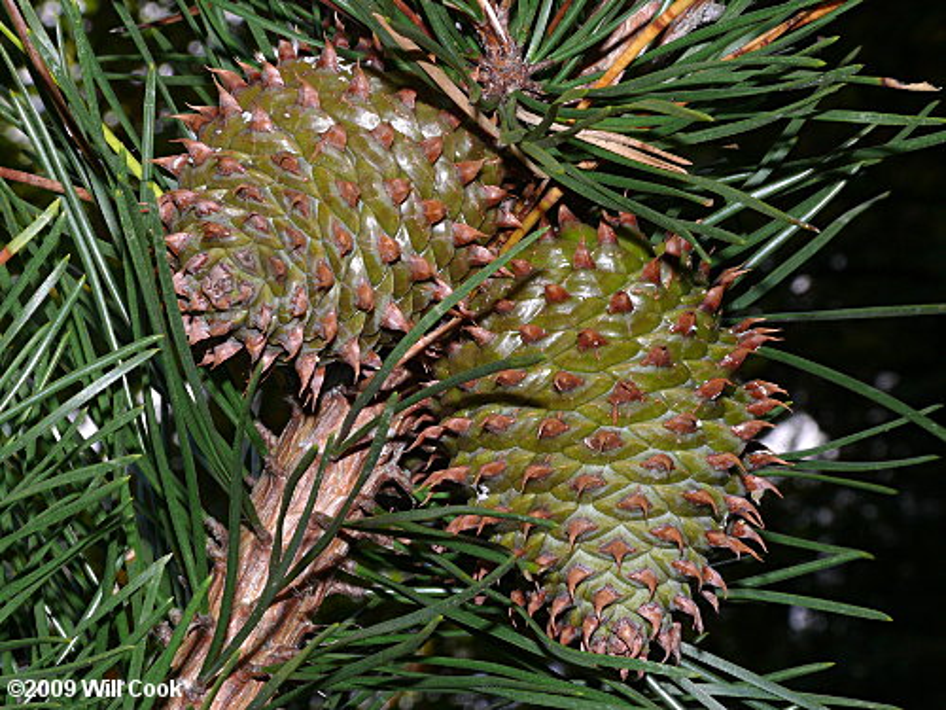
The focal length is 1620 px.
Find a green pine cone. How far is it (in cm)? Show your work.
Pixel: (612, 434)
Endpoints: (585, 226), (638, 654)
Span in the image = √((638 - 585)² + (654 - 226)²) = 431 px
Physical span ≈ 7.6 cm
Distance from the camera = focal length × physical span / span in the image = 1620 × 7.6 / 431 = 28.6 cm
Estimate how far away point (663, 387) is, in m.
0.29
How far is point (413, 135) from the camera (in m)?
0.28
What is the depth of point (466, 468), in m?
0.29
